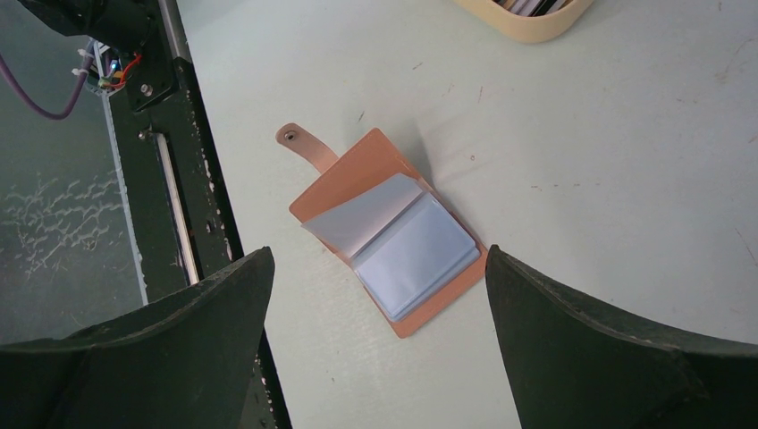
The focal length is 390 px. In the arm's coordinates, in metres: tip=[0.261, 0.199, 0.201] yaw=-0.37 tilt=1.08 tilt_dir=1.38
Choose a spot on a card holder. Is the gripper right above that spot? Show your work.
Card holder: at (369, 207)
Going straight down, the gripper lands at: (447, 268)
Gap right in the picture ~ -0.064 m
Gap up in the picture ~ 0.052 m
Picture right, in the arm's axes = (cos(yaw), sin(yaw)) = (cos(-0.37), sin(-0.37)) = (0.932, -0.362)
Picture up, in the arm's axes = (-sin(yaw), cos(yaw)) = (0.362, 0.932)
Move = gap right * picture right + gap up * picture up = -0.064 * (0.932, -0.362) + 0.052 * (0.362, 0.932) = (-0.041, 0.072) m
Target = tip + move = (0.261, 0.199) + (-0.041, 0.072) = (0.220, 0.271) m
Distance to move = sqrt((-0.041)**2 + 0.072**2) = 0.083 m
Lined up (within 0.02 m)? 0.083 >= 0.02, so no
